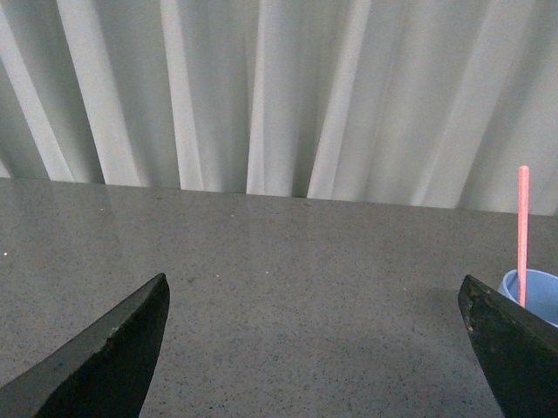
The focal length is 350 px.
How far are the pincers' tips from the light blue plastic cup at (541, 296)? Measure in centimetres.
38.7 centimetres in a straight line.
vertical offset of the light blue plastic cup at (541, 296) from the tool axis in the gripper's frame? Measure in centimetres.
You'd move 19.1 centimetres down.
